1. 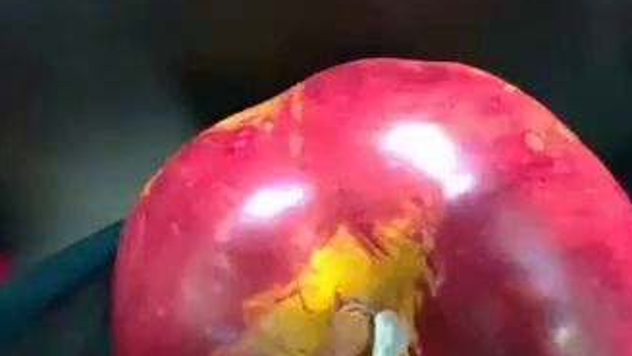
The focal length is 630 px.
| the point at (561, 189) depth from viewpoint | 0.070 m |
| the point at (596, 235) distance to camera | 0.069 m |
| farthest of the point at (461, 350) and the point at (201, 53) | The point at (201, 53) |
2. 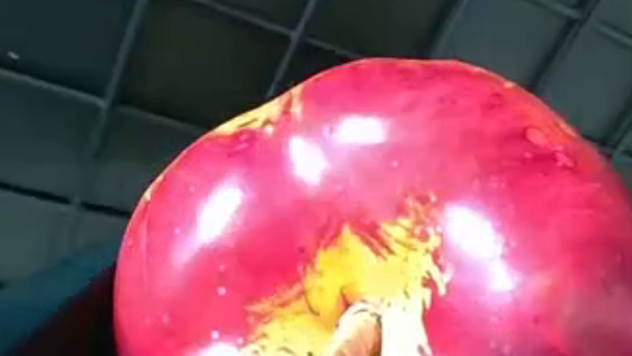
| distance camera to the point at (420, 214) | 0.069 m |
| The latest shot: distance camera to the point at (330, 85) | 0.079 m |
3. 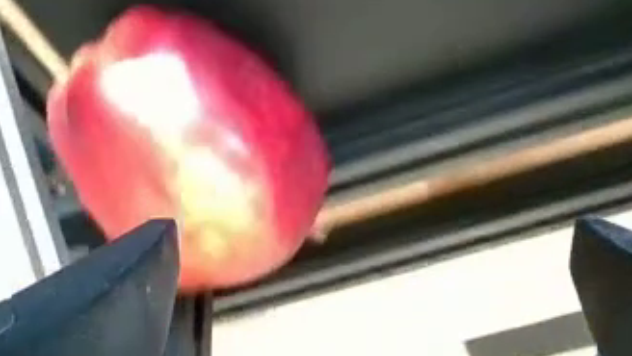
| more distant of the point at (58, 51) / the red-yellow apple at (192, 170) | The point at (58, 51) |
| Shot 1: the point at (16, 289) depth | 0.079 m |
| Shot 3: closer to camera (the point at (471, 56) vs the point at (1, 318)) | The point at (1, 318) |
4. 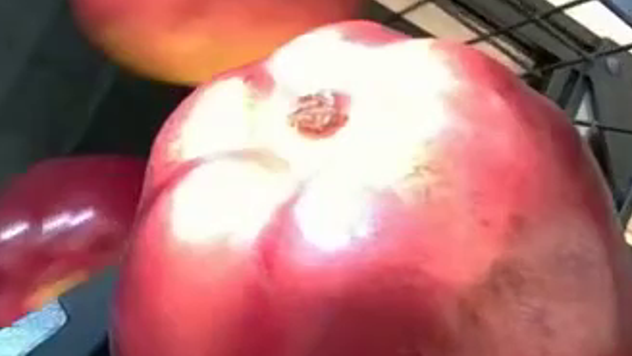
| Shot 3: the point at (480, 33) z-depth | 0.187 m |
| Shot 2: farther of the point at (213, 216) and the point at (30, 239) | The point at (30, 239) |
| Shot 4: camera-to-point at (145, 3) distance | 0.168 m |
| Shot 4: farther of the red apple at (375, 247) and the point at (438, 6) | The point at (438, 6) |
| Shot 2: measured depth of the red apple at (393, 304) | 0.067 m |
